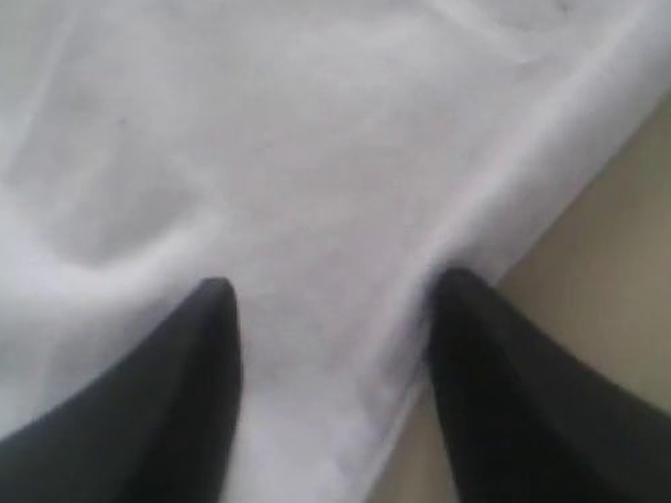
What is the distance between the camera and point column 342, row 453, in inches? 5.2 inches
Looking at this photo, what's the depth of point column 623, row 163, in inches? 4.3 inches
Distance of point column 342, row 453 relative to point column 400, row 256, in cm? 4.1 centimetres
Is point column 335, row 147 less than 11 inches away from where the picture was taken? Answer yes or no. Yes
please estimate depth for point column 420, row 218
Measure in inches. 4.9 inches
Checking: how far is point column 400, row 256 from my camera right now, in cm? 12.7 centimetres
